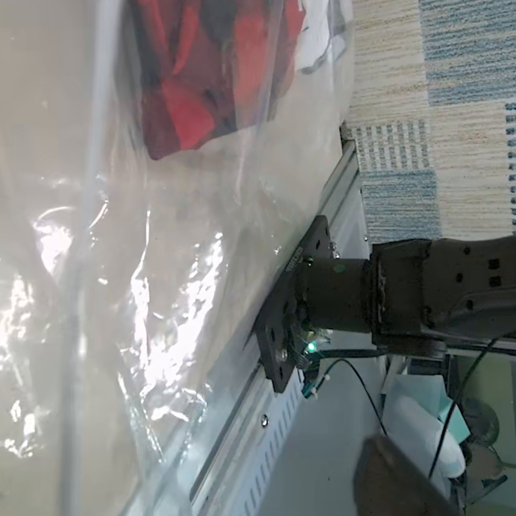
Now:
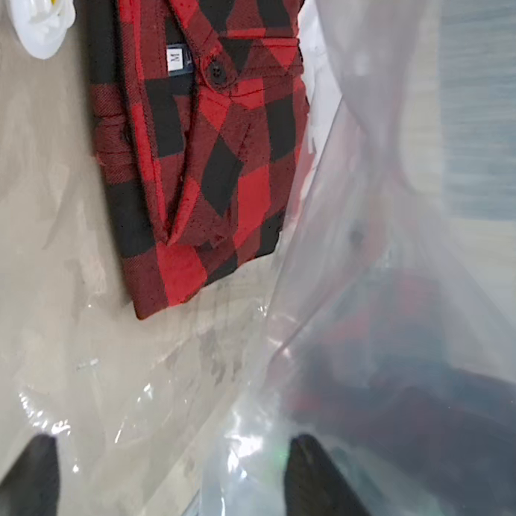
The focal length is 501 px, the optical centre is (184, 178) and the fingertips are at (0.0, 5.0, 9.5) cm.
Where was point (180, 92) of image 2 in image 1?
out of view
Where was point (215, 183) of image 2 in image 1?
[212, 19]
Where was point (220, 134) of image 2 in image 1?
out of view
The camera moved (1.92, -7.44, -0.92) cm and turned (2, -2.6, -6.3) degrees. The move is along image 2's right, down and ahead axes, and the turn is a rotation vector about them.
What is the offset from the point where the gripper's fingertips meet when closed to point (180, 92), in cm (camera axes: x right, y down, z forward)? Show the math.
Same point in image 1: out of view, so can't triangulate
Depth by eye ≈ 27.9 cm
Right of the camera ≈ -0.2 cm
Down from the camera ≈ -4.5 cm
Offset = (right, down, depth) − fingertips = (-0.2, -4.5, 27.9) − (0.0, 5.0, 9.5) = (-0.2, -9.5, 18.4) cm
Is that point where the fingertips would close? no
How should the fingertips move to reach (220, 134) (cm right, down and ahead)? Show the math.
Same point in image 1: out of view, so can't triangulate
Depth by eye ≈ 29.7 cm
Right of the camera ≈ 2.1 cm
Down from the camera ≈ -2.4 cm
Offset = (right, down, depth) − fingertips = (2.1, -2.4, 29.7) − (0.0, 5.0, 9.5) = (2.1, -7.4, 20.2) cm
Is that point where the fingertips would close? no
